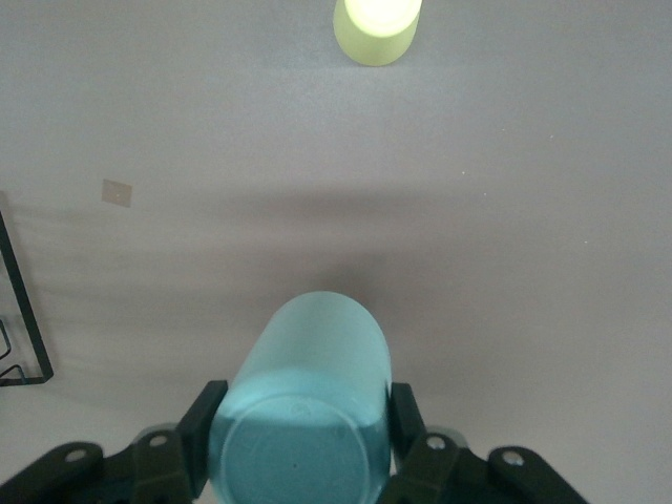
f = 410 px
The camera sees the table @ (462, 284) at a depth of 17.4 inches.
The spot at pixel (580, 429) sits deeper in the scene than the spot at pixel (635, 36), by 5.2 inches.
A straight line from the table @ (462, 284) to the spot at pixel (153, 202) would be 13.3 inches long.
